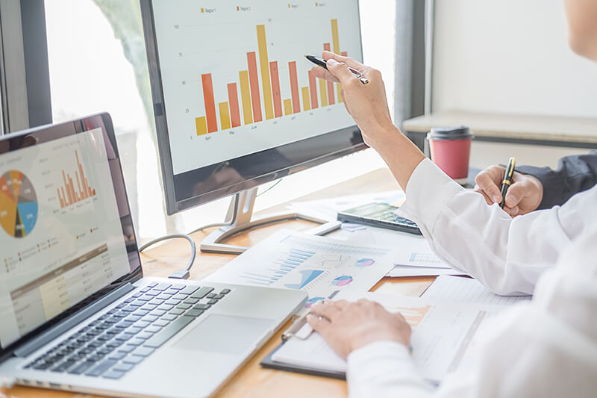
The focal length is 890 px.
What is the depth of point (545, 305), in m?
0.694
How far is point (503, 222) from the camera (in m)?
1.037
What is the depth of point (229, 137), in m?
1.121
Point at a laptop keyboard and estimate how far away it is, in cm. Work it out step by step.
Location: (129, 331)
Endpoints: (26, 367), (229, 290)
Apparent span = sqrt((229 - 26)^2 + (367 - 290)^2) = 217 px
Actual span: about 21.9 cm
Depth = focal length * actual span / apparent span = 890 * 21.9 / 217 = 89.8 cm
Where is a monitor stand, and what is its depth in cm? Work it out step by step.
Location: (246, 222)
Endpoints: (201, 241), (339, 222)
Apparent span = sqrt((339 - 201)^2 + (241 - 222)^2) = 139 px
Actual span: about 19.5 cm
Depth = focal length * actual span / apparent span = 890 * 19.5 / 139 = 124.9 cm
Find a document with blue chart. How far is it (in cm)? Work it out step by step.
Location: (308, 265)
Endpoints: (207, 278), (393, 265)
Apparent span = sqrt((393 - 207)^2 + (278 - 265)^2) = 186 px
Actual span: about 23.0 cm
Depth = focal length * actual span / apparent span = 890 * 23.0 / 186 = 110.1 cm
